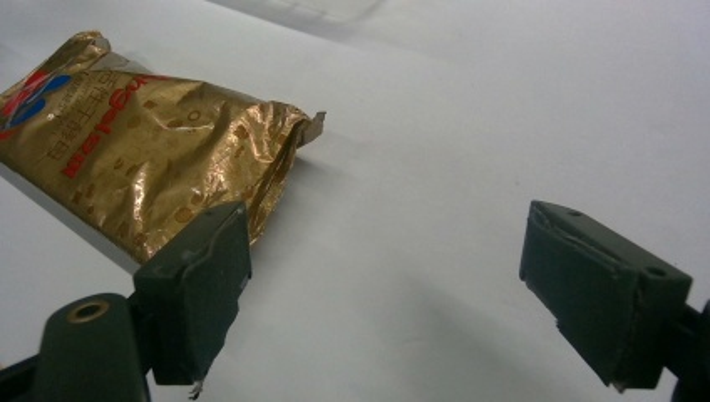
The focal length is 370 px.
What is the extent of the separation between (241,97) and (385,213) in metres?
0.081

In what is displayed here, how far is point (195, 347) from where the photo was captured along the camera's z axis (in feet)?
0.216

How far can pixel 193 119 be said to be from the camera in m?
0.152

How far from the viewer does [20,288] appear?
0.512ft

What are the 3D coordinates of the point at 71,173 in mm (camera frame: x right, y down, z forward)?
(-119, -11, 152)

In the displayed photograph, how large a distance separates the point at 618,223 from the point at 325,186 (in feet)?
0.408

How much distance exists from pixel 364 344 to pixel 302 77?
152 mm

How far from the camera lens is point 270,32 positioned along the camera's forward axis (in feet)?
0.790

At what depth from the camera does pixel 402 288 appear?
14.2 centimetres

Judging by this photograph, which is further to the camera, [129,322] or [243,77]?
[243,77]

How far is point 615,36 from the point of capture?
210 mm

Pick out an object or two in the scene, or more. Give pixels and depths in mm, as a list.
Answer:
- packet (143, 141): 150 mm

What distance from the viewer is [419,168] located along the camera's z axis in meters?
0.172

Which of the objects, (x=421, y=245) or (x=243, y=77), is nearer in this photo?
(x=421, y=245)

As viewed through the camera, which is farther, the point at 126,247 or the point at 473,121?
the point at 473,121

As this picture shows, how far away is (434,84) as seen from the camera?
0.201 meters

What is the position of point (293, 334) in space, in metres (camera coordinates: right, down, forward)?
(-0.023, 0.050, 0.136)

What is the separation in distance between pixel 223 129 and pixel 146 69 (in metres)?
0.120
